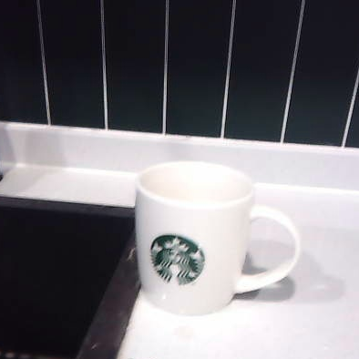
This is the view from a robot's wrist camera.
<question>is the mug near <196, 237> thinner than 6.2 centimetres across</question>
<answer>nope</answer>
